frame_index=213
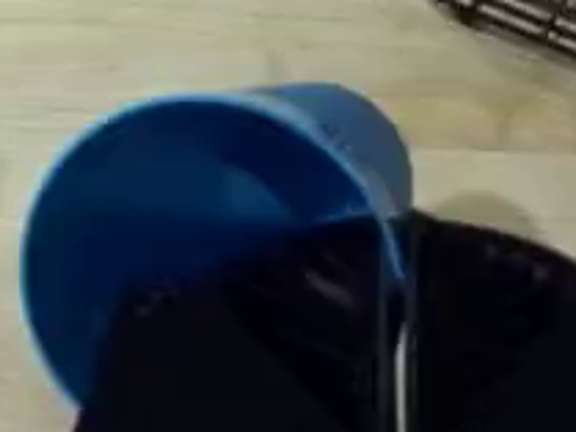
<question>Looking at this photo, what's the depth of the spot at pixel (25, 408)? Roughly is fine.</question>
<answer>0.48 meters.</answer>
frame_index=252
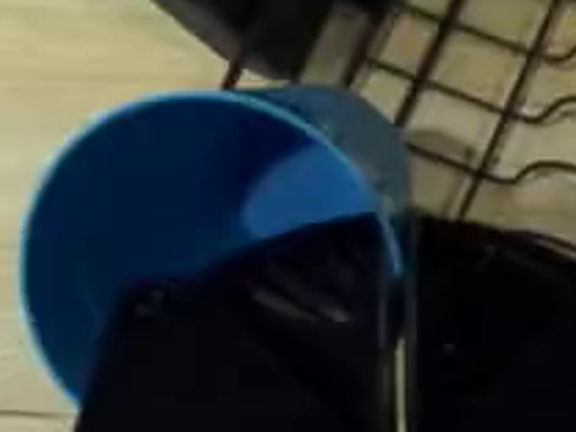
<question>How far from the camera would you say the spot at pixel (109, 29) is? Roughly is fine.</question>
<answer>0.45 meters.</answer>
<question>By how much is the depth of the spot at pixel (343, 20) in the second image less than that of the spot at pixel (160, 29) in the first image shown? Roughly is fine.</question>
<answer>0.08 meters.</answer>
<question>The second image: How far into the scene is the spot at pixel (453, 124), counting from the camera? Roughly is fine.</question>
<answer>0.42 meters.</answer>
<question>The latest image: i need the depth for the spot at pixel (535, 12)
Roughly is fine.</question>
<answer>0.42 meters.</answer>
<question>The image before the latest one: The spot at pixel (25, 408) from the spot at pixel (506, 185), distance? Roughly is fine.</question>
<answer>0.24 meters.</answer>
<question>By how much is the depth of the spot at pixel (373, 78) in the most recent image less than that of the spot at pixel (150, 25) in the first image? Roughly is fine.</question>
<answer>0.09 meters.</answer>
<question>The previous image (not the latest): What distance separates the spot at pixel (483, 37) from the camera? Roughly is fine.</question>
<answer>0.46 meters.</answer>
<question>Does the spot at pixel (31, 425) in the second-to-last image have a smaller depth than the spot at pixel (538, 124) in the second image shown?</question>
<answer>No.</answer>
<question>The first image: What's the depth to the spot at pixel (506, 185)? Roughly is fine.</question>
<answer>0.44 meters.</answer>
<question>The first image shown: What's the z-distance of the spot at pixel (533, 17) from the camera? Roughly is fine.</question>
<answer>0.45 meters.</answer>
